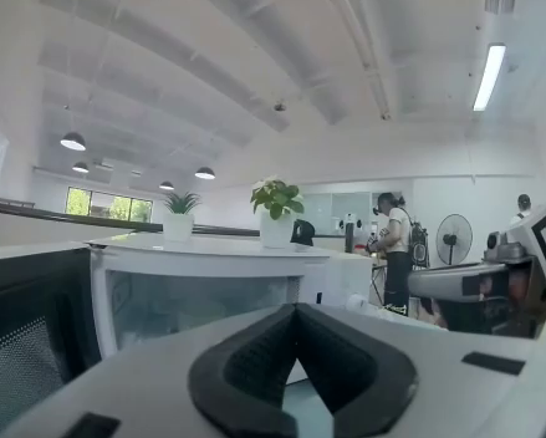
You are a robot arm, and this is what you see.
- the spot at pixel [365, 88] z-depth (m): 2.54
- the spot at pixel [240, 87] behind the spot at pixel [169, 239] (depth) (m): 2.89
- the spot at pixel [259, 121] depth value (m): 4.12
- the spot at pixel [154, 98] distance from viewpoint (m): 3.19
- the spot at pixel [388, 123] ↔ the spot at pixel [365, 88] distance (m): 0.99
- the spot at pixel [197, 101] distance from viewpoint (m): 3.43
